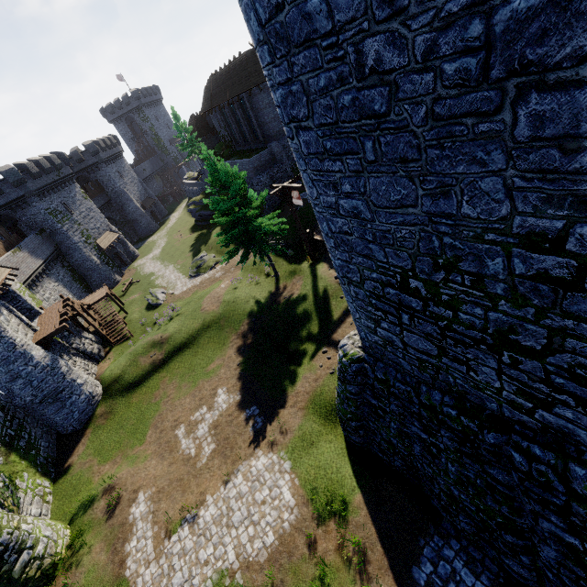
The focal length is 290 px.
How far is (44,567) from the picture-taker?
12.3 metres

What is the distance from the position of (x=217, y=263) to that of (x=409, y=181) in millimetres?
32214

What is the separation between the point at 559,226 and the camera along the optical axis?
3092 millimetres

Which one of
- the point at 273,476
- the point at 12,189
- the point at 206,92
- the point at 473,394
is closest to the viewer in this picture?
the point at 473,394

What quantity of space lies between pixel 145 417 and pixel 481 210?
72.0 ft

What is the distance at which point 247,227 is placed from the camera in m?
22.3

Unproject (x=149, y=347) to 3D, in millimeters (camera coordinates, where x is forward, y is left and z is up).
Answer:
(23750, 11615, -4342)

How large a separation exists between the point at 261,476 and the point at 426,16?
14787mm

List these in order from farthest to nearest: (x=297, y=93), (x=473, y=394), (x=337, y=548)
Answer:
(x=337, y=548) → (x=473, y=394) → (x=297, y=93)

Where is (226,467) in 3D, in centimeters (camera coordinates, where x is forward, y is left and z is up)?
(1402, 322, -830)

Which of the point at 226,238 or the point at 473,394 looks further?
the point at 226,238

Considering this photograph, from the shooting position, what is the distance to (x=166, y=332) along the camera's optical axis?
24.6 meters

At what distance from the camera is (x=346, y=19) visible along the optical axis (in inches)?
136

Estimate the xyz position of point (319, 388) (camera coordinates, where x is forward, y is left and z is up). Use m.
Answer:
(15.20, -1.35, -4.91)

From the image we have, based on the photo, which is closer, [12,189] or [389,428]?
[389,428]

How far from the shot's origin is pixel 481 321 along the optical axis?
15.5 feet

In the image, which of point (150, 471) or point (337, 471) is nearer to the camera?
point (337, 471)

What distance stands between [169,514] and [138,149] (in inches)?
3350

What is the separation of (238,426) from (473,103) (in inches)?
643

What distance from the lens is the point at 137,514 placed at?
13.6 meters

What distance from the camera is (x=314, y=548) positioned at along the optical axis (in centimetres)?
1013

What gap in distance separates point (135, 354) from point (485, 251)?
25.4 metres

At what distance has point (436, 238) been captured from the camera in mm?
4410
